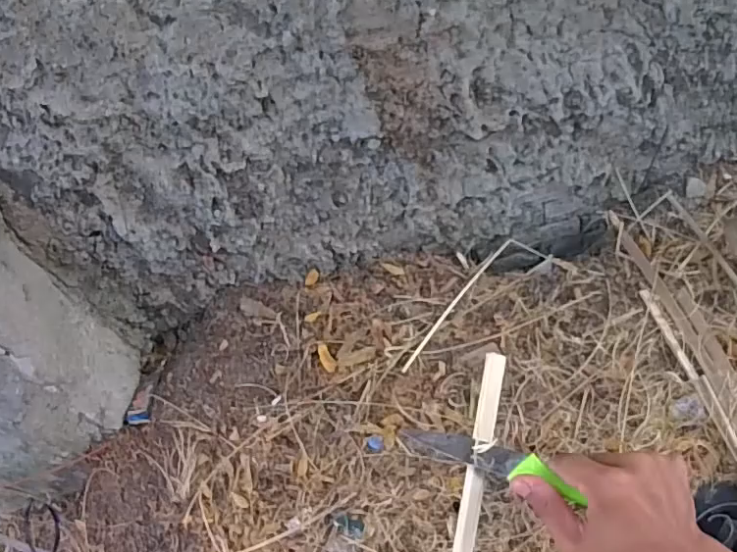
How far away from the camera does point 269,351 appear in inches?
41.24

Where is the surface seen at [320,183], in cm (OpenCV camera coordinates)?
(-7.8, -15.0, 96.9)

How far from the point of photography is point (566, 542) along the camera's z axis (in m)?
0.35

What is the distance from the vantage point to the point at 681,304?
34.82 inches

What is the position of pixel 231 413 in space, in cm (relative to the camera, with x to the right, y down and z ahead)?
(-23.8, 23.0, 100.3)

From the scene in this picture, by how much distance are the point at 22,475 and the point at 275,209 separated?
70.3 cm

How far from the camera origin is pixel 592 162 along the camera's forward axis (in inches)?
39.10

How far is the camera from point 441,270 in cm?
108.3

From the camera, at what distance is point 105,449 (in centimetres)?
100.2

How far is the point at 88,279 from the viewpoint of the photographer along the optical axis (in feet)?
3.37

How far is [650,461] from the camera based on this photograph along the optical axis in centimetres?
34.2

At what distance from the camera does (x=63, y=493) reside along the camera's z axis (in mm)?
1042

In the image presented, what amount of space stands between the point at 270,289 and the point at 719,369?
779 millimetres

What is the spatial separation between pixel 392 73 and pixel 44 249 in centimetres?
64.2

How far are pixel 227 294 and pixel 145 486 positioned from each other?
38.0 cm

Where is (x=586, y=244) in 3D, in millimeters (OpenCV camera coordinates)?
(425, -69, 1140)

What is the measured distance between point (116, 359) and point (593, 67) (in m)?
0.98
